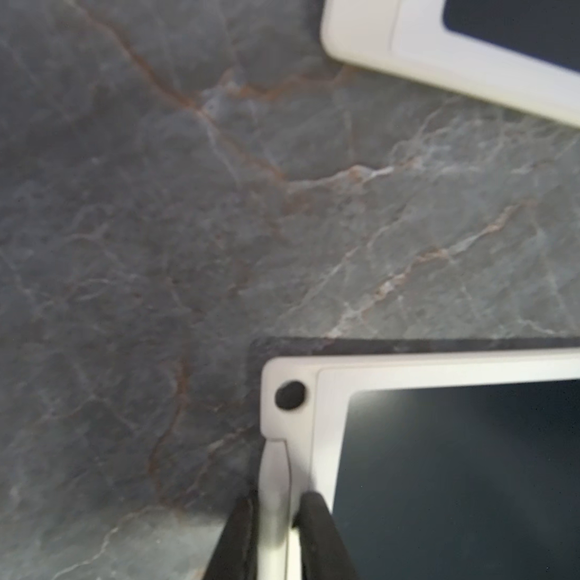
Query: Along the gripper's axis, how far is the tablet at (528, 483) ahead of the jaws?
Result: Around 1.0 cm
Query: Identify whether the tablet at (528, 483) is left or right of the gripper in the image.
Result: Right
